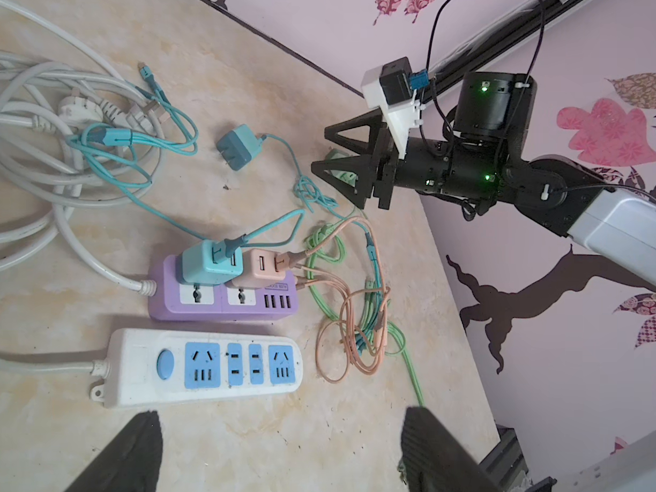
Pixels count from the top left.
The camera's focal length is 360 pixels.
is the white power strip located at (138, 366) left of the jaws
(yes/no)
Yes
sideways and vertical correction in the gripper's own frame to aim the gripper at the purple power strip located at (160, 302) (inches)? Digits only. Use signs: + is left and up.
(3.8, -3.9)
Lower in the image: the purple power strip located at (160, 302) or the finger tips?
The finger tips
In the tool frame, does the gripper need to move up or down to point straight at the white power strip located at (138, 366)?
down
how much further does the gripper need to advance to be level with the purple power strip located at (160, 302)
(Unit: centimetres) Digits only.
18.3
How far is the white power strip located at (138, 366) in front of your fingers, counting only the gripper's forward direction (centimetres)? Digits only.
13.4
